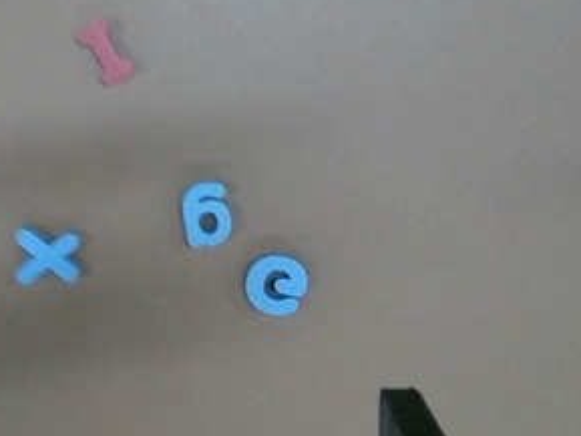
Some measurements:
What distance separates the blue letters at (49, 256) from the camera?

39.7 centimeters

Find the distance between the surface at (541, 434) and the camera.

46.1 centimeters

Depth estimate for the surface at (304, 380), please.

43.7 centimeters

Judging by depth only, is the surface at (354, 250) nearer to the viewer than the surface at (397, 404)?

no

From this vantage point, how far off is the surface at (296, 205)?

41.6 centimeters

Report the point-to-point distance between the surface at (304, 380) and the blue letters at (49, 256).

15.2 centimeters

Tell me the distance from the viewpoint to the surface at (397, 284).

43.2 centimeters

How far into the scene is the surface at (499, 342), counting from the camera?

44.7 centimeters

